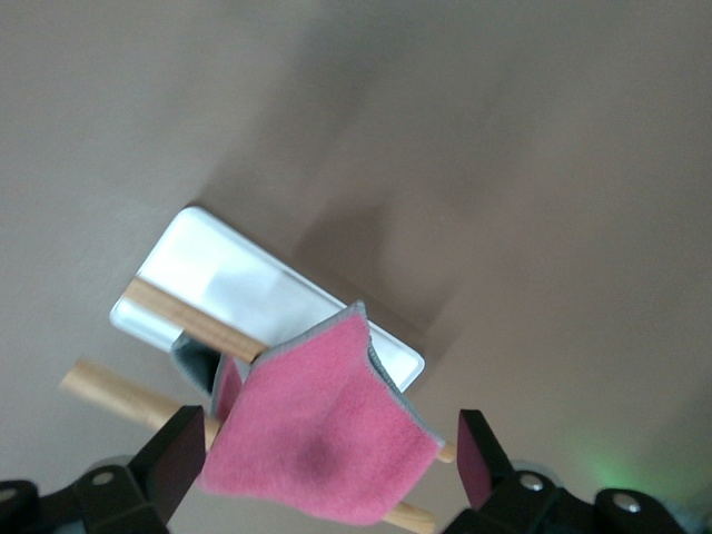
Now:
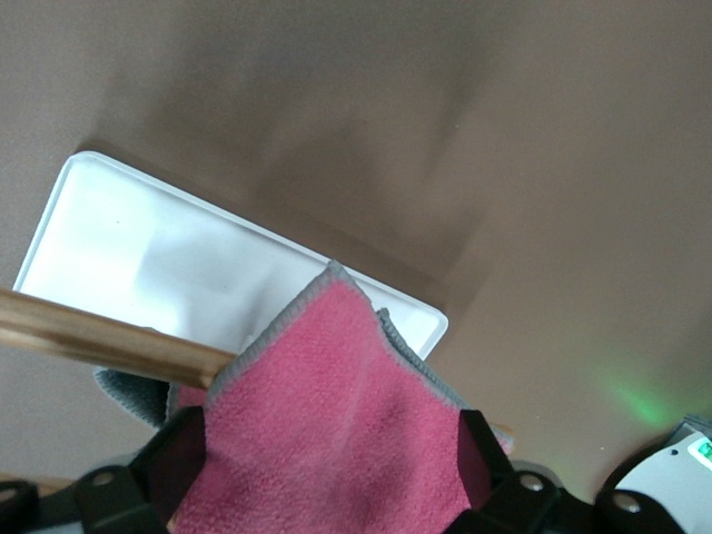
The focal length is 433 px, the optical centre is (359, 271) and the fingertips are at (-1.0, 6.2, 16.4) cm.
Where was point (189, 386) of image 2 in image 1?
[236, 359]
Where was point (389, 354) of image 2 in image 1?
[367, 366]
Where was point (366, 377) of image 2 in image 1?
[349, 377]
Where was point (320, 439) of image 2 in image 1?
[312, 407]
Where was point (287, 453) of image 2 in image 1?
[291, 408]
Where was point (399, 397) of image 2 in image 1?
[368, 396]
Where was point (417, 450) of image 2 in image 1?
[376, 435]
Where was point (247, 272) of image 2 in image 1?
[280, 302]
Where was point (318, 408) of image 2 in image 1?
[318, 389]
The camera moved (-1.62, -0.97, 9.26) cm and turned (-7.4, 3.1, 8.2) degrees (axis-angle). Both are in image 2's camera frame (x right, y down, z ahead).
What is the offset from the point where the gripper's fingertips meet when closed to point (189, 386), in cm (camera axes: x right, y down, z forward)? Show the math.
In image 1: (236, 359)
Lens distortion: small
With the camera's turn undone = (236, 359) rotated by (7.4, -3.1, -8.2) degrees = (223, 321)
Shift in y = 321 − 386 = -65 px
Pixels from centre = 321 − 271 = 50 px
Depth = (focal length × move down − pixels from centre × move ahead) ÷ shift = (433 × (-0.97) − 50 × 9.26) ÷ (-65) = (-420.01 − 463) ÷ (-65) = -883.01 ÷ (-65) = 13.6 cm
Right of the camera = (x − centre x) × depth ÷ focal length = (189 − 359) × 13.6 ÷ 433 = -5.3 cm
Down from the camera = (y − centre y) × depth ÷ focal length = (386 − 271) × 13.6 ÷ 433 = 3.6 cm
Offset = (right, down, depth) − fingertips = (-5.3, 3.6, 13.6) − (-1.0, 6.2, 16.4) = (-4.3, -2.6, -2.8) cm
Between the fingers? no
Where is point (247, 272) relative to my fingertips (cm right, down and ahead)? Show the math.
In image 1: (280, 302)
Lens distortion: small
With the camera's turn undone = (280, 302) rotated by (7.4, -3.1, -8.2) degrees = (257, 259)
Shift in y = 259 − 272 = -13 px
Pixels from centre = 259 − 271 = -12 px
Depth = (focal length × move down − pixels from centre × move ahead) ÷ shift = (433 × (-0.97) − (-12) × 9.26) ÷ (-13) = (-420.01 − (-111.12)) ÷ (-13) = -308.89 ÷ (-13) = 23.8 cm
Right of the camera = (x − centre x) × depth ÷ focal length = (247 − 359) × 23.8 ÷ 433 = -6.2 cm
Down from the camera = (y − centre y) × depth ÷ focal length = (272 − 271) × 23.8 ÷ 433 = 0.1 cm
Offset = (right, down, depth) − fingertips = (-6.2, 0.1, 23.8) − (-1.0, 6.2, 16.4) = (-5.2, -6.1, 7.4) cm
Between the fingers? no
